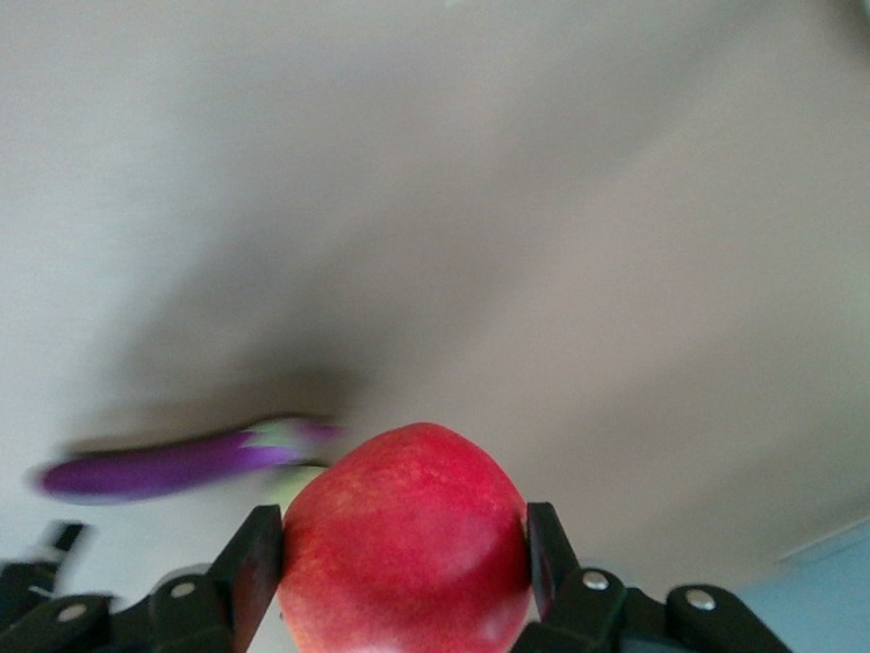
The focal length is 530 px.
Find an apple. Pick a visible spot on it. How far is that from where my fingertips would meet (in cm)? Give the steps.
Where the fingertips would meet: pixel (403, 520), depth ≈ 16.4 cm
Apple: pixel (405, 551), depth ≈ 12.5 cm
Ahead = object depth - fingertip depth = 12.5 - 16.4 = -3.9 cm
Right of the fingertips ≈ 0.3 cm
Down from the fingertips ≈ -0.7 cm
Total distance = √(ahead² + right² + down²) = √((-3.9)² + 0.3² + (-0.7)²) = 4.0 cm
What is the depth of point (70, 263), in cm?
32.6
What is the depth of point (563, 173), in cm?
32.5
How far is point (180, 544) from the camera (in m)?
0.509
